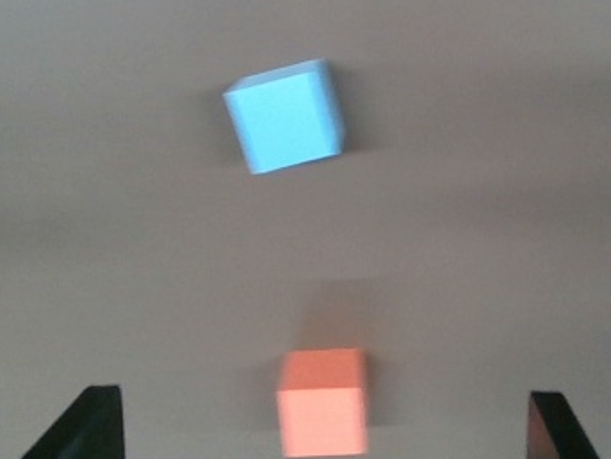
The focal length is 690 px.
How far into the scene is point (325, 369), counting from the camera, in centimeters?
The depth is 58.6 cm.
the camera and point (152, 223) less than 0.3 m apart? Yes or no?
no
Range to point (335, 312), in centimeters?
Somewhere near 59.5 cm.
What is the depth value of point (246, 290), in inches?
It's 23.4 in away.
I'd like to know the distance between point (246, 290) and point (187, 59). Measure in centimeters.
They're about 19.8 cm apart.
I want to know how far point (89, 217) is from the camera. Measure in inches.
Approximately 22.9 in.
